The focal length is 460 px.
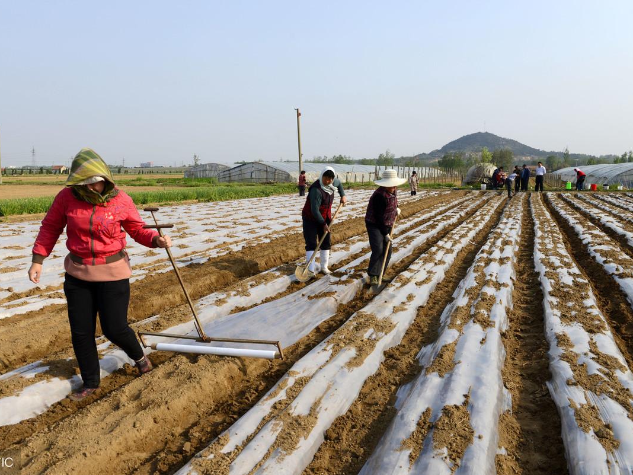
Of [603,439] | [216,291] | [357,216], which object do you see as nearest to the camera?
[603,439]

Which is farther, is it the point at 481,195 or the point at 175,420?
the point at 481,195

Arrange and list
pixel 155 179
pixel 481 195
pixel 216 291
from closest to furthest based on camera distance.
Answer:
pixel 216 291, pixel 481 195, pixel 155 179

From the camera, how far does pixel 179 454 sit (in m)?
2.67

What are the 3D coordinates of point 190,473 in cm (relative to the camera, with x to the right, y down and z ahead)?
(-64, 120, 234)

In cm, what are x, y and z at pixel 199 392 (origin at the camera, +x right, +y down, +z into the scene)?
(-83, 110, 328)

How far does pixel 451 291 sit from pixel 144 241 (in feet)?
13.0

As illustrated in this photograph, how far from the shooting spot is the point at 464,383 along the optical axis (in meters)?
3.28

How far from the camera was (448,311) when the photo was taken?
4.96 meters

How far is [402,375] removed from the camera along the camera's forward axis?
3.62m

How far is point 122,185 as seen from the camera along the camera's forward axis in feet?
122

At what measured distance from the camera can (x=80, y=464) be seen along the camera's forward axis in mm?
2443

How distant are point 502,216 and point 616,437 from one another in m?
11.8

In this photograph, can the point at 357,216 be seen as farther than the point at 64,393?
Yes

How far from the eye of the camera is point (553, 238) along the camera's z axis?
30.5ft

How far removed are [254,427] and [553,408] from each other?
1.97 m

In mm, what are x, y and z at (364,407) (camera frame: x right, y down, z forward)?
(329, 1159, 3159)

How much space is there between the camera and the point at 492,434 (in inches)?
107

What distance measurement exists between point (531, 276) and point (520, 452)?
14.9ft

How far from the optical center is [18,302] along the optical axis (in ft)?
16.6

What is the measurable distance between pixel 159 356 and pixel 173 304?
5.44 feet

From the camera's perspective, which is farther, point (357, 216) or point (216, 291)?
point (357, 216)

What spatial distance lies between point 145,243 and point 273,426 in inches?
63.0
